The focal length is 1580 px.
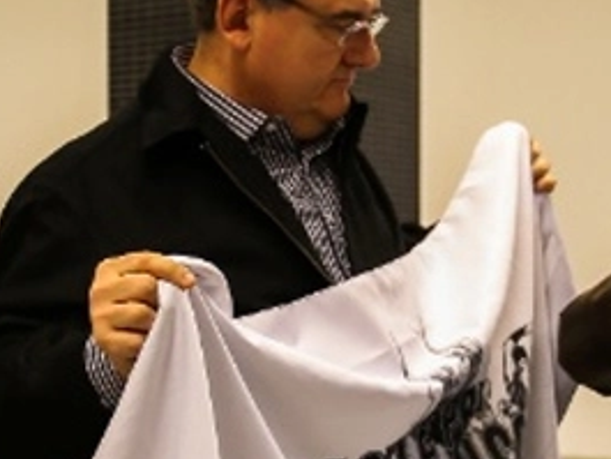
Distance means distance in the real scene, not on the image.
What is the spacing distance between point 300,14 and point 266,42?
49 mm

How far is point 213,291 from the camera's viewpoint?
1.53 metres

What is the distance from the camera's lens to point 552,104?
878cm

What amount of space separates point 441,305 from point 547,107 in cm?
706

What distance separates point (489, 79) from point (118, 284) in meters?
7.64

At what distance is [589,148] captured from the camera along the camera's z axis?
867cm

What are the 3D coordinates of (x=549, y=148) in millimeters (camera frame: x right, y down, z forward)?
(1351, -445, 8816)

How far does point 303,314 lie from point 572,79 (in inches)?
284

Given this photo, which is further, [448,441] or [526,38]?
[526,38]

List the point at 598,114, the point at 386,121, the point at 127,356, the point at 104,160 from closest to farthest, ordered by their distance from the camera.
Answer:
the point at 127,356 → the point at 104,160 → the point at 386,121 → the point at 598,114

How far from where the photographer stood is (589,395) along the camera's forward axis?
29.0 ft

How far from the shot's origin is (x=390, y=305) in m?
1.81

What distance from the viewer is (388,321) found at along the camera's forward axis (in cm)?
179

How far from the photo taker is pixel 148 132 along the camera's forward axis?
5.71ft

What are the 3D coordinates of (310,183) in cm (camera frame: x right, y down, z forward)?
(1, -5, 185)

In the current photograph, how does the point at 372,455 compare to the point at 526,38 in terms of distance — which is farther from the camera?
the point at 526,38

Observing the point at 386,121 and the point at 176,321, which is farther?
the point at 386,121

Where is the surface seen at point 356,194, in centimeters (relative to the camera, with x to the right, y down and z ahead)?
(6, -4, 195)

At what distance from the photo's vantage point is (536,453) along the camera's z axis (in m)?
1.91

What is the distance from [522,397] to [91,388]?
1.94ft

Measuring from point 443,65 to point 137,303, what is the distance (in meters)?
7.75

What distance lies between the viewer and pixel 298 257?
1766mm

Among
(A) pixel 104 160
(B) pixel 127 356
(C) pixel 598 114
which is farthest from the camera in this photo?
(C) pixel 598 114
